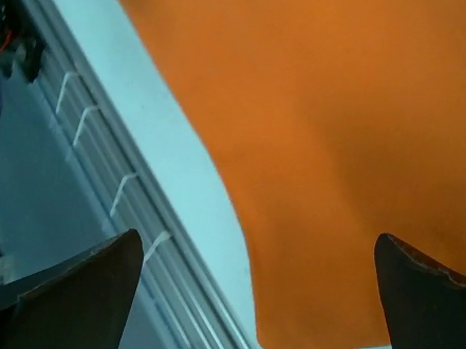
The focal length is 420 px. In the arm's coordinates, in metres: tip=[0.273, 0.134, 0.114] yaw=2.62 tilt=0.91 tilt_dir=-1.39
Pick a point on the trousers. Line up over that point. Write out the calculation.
Trousers: pixel (380, 96)
Spot straight below the gripper: (353, 207)
Offset right in the image: about 0.013 m
Offset up in the image: about 0.052 m
Image right, in the arm's axes = (cos(yaw), sin(yaw)) = (cos(2.62), sin(2.62)) = (-0.867, 0.498)
Image up, in the arm's axes = (-sin(yaw), cos(yaw)) = (-0.498, -0.867)
Move = offset right * image right + offset up * image up = 0.013 * (-0.867, 0.498) + 0.052 * (-0.498, -0.867) = (-0.037, -0.039) m
New position = tip + move = (0.273, 0.134) + (-0.037, -0.039) = (0.236, 0.095) m
Length of the move = sqrt((-0.037)^2 + (-0.039)^2) = 0.054 m
Already lined up (within 0.02 m)? 0.054 >= 0.02, so no
